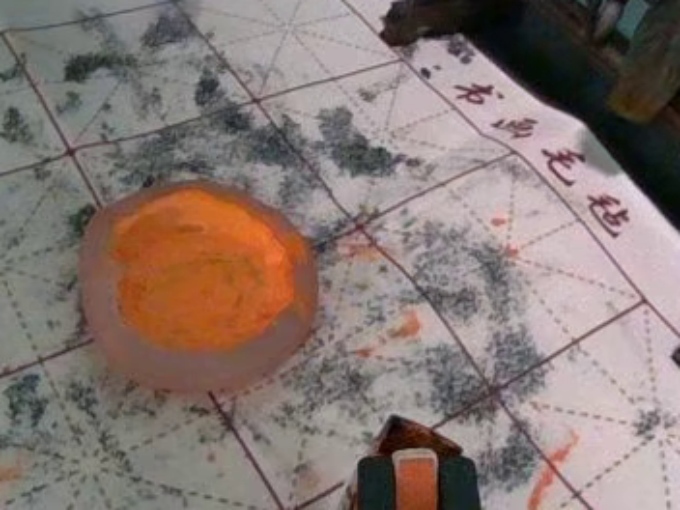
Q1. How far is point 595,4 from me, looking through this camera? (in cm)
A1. 37.3 cm

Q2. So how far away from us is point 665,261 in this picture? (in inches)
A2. 14.4 in

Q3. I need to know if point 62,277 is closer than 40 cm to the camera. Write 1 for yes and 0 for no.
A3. 1

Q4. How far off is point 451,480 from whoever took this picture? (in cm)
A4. 15.0 cm

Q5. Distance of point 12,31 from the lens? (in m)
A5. 0.410 m

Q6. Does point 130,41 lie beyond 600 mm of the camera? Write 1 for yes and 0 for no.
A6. 0

